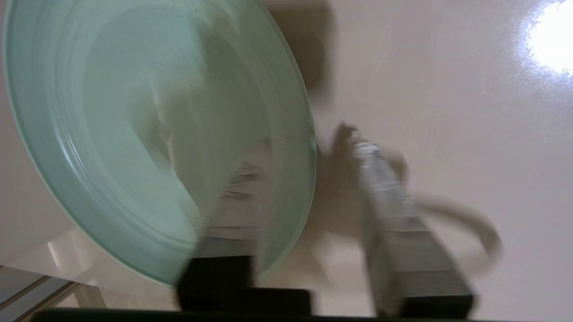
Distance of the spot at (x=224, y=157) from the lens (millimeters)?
190 mm
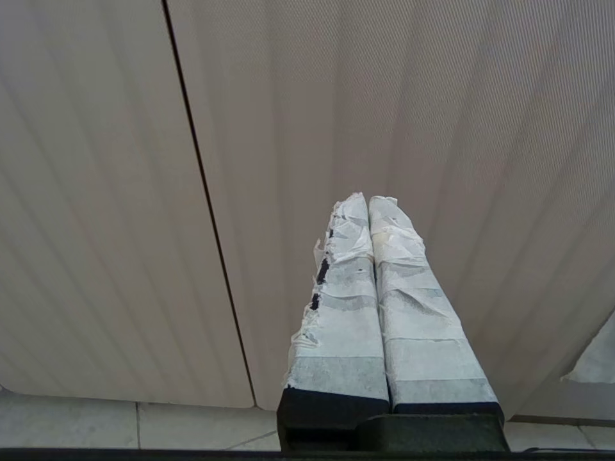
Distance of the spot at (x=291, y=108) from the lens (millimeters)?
300 mm
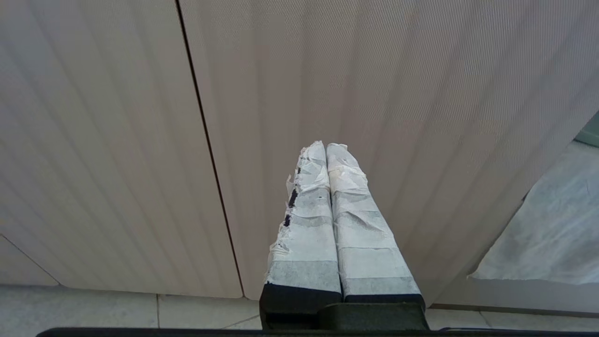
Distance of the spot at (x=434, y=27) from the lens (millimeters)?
262 mm
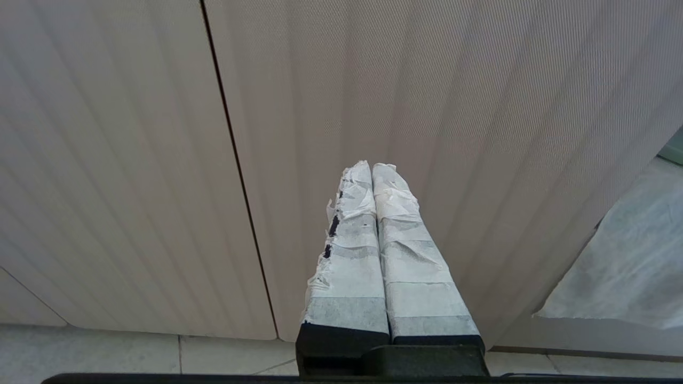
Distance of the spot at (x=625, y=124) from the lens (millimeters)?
318 mm
